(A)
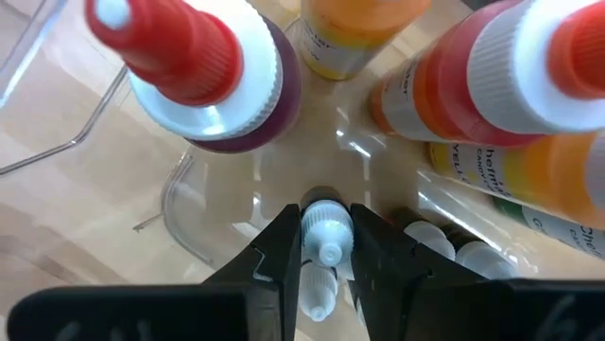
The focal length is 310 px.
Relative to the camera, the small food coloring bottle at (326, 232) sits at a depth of 9.3cm.
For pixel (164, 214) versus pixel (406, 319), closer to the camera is pixel (406, 319).
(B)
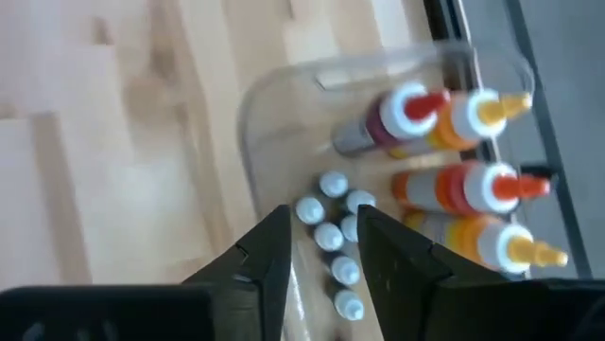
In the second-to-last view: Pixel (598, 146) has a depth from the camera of 6.8cm.
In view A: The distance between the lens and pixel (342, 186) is 15.8cm.
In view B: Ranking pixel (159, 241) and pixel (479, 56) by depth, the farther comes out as pixel (479, 56).
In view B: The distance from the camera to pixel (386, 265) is 8.3cm.
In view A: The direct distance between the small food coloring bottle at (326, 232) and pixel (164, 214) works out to 10.3cm.
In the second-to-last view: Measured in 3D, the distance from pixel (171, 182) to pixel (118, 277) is 6.0cm.
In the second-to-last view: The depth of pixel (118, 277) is 16.3cm.
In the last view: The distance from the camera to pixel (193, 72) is 24.2cm.
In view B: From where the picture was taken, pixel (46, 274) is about 21.2cm away.
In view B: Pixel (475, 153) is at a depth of 27.6cm.
